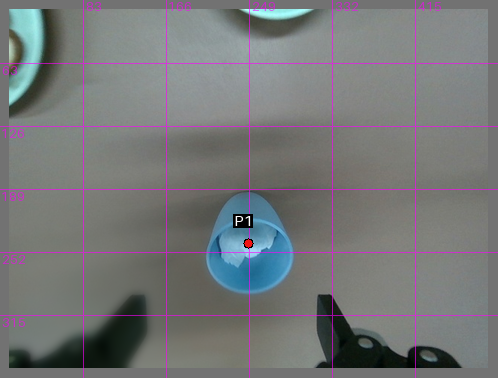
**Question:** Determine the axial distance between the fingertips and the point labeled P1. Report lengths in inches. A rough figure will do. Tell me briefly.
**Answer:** Still 6 inches.

